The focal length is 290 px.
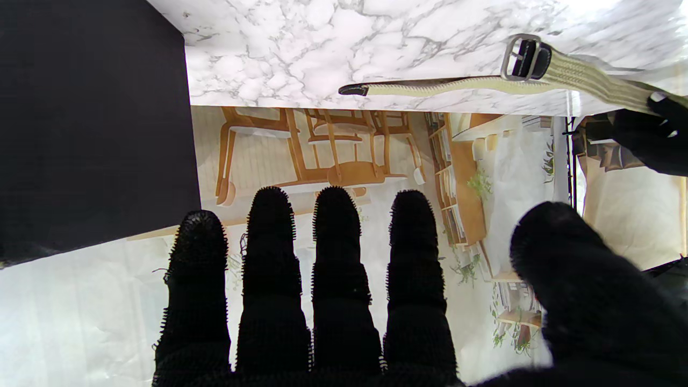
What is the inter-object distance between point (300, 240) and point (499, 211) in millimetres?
883

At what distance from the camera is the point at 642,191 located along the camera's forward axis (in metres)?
1.994

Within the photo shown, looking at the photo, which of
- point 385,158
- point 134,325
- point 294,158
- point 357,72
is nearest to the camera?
point 357,72

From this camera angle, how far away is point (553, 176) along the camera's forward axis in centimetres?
120.1

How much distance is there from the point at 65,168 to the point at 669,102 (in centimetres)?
60.5

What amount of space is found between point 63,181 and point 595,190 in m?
2.351

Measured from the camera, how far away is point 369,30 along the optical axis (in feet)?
0.817

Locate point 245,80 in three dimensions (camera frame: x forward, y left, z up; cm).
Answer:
(33.2, 10.3, 13.2)

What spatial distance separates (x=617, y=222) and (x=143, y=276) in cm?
252.0

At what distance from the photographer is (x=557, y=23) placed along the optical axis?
264 millimetres

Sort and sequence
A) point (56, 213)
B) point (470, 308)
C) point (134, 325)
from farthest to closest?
point (470, 308), point (134, 325), point (56, 213)

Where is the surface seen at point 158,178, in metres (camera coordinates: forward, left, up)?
(0.184, 0.112, 0.011)

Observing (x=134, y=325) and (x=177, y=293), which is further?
(x=134, y=325)

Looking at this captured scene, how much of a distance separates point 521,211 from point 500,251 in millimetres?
239

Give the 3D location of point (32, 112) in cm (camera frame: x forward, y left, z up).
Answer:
(10.9, 11.5, 3.2)

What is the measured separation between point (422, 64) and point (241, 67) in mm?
199

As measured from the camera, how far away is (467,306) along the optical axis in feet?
2.949

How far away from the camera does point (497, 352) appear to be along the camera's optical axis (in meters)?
0.989

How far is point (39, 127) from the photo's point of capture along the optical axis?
0.111 m

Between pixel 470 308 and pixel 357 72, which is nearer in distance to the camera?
pixel 357 72

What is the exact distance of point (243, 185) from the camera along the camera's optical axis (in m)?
0.551

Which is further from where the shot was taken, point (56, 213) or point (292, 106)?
point (292, 106)

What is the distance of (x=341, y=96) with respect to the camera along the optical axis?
0.425 metres
